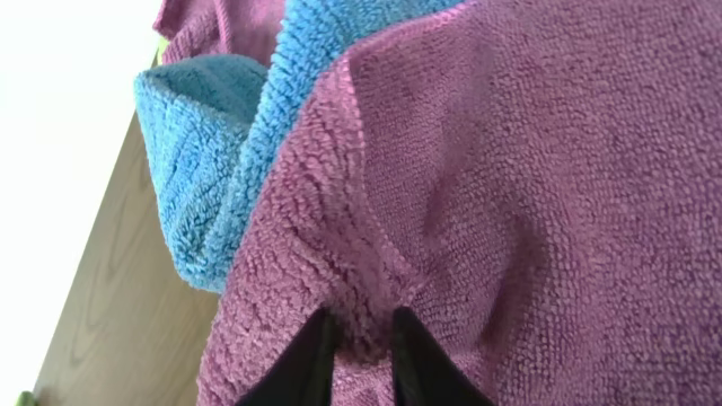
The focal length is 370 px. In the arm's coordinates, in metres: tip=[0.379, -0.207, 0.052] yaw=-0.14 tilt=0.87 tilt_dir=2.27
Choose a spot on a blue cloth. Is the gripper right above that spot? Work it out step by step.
Blue cloth: pixel (214, 144)
Going straight down, the gripper lands at: (356, 335)
Offset right in the image ≈ -0.051 m
Offset up in the image ≈ 0.056 m
Image right, in the arm's axes = (cos(yaw), sin(yaw)) = (cos(-0.14), sin(-0.14)) = (0.990, -0.140)
Image up, in the arm's axes = (-sin(yaw), cos(yaw)) = (0.140, 0.990)
Move = offset right * image right + offset up * image up = -0.051 * (0.990, -0.140) + 0.056 * (0.140, 0.990) = (-0.043, 0.063) m
Target = tip + move = (0.379, -0.207) + (-0.043, 0.063) = (0.336, -0.144) m
Length of the move = sqrt((-0.043)^2 + 0.063^2) = 0.076 m
Lined up (within 0.02 m)? 0.076 >= 0.02, so no
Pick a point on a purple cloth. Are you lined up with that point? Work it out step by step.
Purple cloth: pixel (207, 26)
Going straight down, the gripper lands at: (356, 335)
Offset right in the image ≈ -0.137 m
Offset up in the image ≈ 0.151 m
Image right, in the arm's axes = (cos(yaw), sin(yaw)) = (cos(-0.14), sin(-0.14)) = (0.990, -0.140)
Image up, in the arm's axes = (-sin(yaw), cos(yaw)) = (0.140, 0.990)
Move = offset right * image right + offset up * image up = -0.137 * (0.990, -0.140) + 0.151 * (0.140, 0.990) = (-0.114, 0.169) m
Target = tip + move = (0.379, -0.207) + (-0.114, 0.169) = (0.265, -0.038) m
Length of the move = sqrt((-0.114)^2 + 0.169^2) = 0.204 m
Lined up (within 0.02 m)? 0.204 >= 0.02, so no
